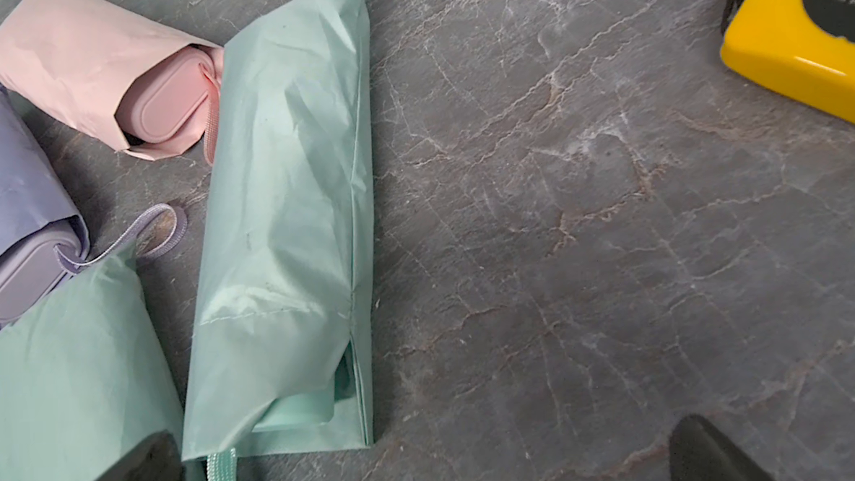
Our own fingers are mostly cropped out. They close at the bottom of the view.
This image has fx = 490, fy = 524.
**Question:** How would the gripper need to translate, in its own coordinates, for its tips to touch the pink handle at pixel (169, 105)?
**Answer:** left 12.9 cm, up 1.5 cm, forward 17.8 cm

**Question:** fingertips to the lilac handle at pixel (22, 276), forward component along the gripper's axis only?
**Answer:** 13.5 cm

**Question:** How much lateral travel brings the tool tip in line with the lilac handle at pixel (22, 276)?
**Answer:** left 19.9 cm

